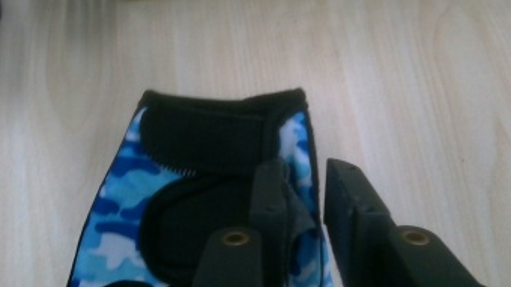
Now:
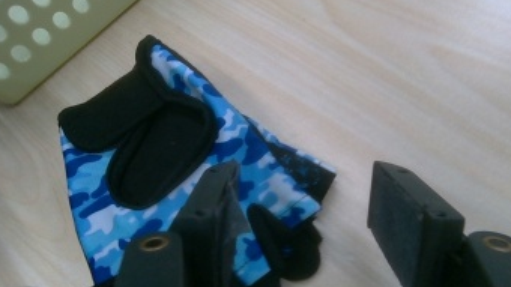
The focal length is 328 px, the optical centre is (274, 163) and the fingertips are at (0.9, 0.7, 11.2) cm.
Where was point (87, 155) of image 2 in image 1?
[146, 161]
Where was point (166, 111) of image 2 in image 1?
[246, 179]
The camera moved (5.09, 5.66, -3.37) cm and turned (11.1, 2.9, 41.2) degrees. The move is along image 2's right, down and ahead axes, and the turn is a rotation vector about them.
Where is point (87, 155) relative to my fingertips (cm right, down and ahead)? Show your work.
Match in image 1: (146, 161)
Lens distortion: small
Corrected for the turn = (146, 161) rotated by (-11.1, -2.9, -41.2) degrees = (177, 318)
Disparity in y = 318 - 155 = 163 px
Pixels from centre = 318 - 163 = 155 px
Depth = (focal length × move down - pixels from centre × move ahead) / disparity = (328 × 5.66 - 155 × (-3.37)) / 163 = (1856.48 - (-522.35)) / 163 = 2378.83 / 163 = 14.6 cm
Right of the camera = (x - centre x) × depth / focal length = (87 - 274) × 14.6 / 328 = -8.3 cm
Down from the camera = (y - centre y) × depth / focal length = (155 - 163) × 14.6 / 328 = -0.4 cm
Offset = (right, down, depth) - fingertips = (-8.3, -0.4, 14.6) - (0.9, 0.7, 11.2) = (-9.2, -1.1, 3.4) cm
Would the fingertips close on that exact spot? no
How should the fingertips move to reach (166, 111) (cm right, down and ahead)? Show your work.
Match in image 1: (246, 179)
Lens distortion: small
Corrected for the turn = (246, 179) rotated by (-11.1, -2.9, -41.2) degrees = (270, 260)
Disparity in y = 260 - 111 = 149 px
Pixels from centre = 260 - 163 = 97 px
Depth = (focal length × move down - pixels from centre × move ahead) / disparity = (328 × 5.66 - 97 × (-3.37)) / 149 = (1856.48 - (-326.89)) / 149 = 2183.37 / 149 = 14.7 cm
Right of the camera = (x - centre x) × depth / focal length = (166 - 274) × 14.7 / 328 = -4.8 cm
Down from the camera = (y - centre y) × depth / focal length = (111 - 163) × 14.7 / 328 = -2.3 cm
Offset = (right, down, depth) - fingertips = (-4.8, -2.3, 14.7) - (0.9, 0.7, 11.2) = (-5.7, -3.0, 3.5) cm
Would the fingertips close on that exact spot? no
